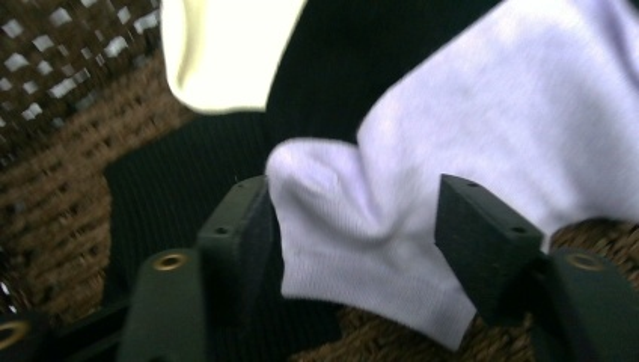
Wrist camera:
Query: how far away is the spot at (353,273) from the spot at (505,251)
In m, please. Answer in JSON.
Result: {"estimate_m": 0.063}
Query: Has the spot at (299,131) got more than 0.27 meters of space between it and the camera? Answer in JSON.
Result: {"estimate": false}
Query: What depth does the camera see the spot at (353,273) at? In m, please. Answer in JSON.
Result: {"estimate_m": 0.121}
